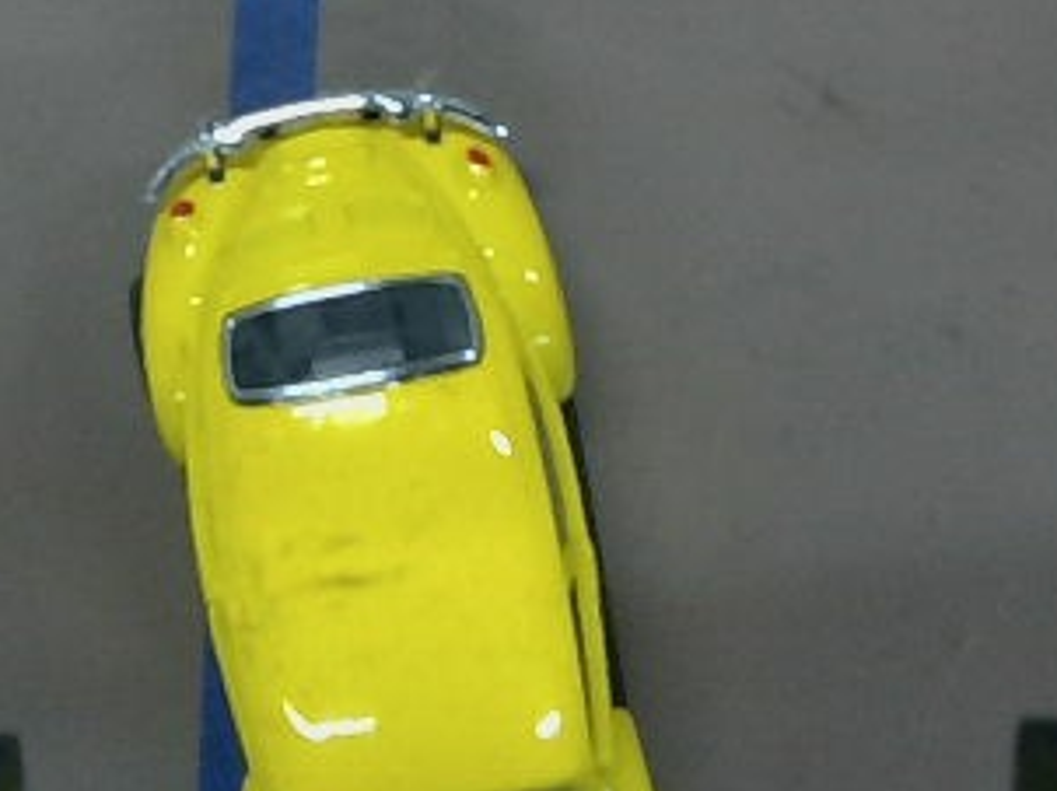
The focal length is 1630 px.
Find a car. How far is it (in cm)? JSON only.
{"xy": [355, 337], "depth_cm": 16.7}
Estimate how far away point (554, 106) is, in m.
0.194
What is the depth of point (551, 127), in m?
0.194
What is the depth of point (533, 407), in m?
0.170
